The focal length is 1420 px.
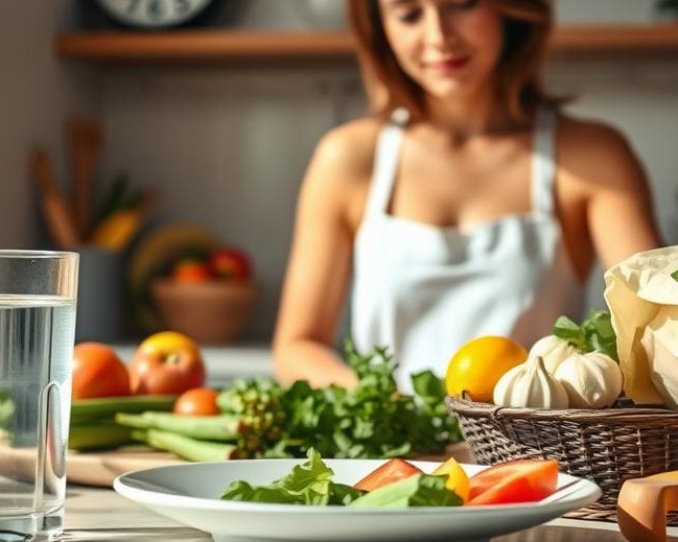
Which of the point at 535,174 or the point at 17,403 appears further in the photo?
the point at 535,174

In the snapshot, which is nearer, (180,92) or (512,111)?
(512,111)

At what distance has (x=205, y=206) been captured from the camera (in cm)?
352

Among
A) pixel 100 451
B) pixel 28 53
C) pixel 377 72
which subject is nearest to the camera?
pixel 100 451

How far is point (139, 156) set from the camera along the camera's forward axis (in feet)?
11.7

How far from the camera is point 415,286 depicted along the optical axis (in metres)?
2.42

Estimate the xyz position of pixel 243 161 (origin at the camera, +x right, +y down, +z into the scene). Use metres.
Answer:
(-0.24, -0.27, 3.51)

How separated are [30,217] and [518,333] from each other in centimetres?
135

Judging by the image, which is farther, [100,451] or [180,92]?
[180,92]

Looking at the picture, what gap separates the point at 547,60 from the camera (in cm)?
325

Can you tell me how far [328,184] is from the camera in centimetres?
247

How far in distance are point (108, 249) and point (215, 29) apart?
0.60 meters

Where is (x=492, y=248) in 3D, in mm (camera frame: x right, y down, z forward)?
(260, -39, 2407)

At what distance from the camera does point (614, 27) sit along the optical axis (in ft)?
9.81

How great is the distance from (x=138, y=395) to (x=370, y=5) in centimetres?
106

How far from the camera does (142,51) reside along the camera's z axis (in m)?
3.27

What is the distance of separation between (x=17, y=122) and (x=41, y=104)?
0.12 meters

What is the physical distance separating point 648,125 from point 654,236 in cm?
93

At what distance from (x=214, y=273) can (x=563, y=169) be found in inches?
41.4

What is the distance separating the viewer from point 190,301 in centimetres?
317

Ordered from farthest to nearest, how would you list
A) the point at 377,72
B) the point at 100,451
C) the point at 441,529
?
the point at 377,72 → the point at 100,451 → the point at 441,529

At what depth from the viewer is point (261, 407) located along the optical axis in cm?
127

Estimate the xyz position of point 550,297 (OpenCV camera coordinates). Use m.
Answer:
(0.36, 0.04, 2.41)
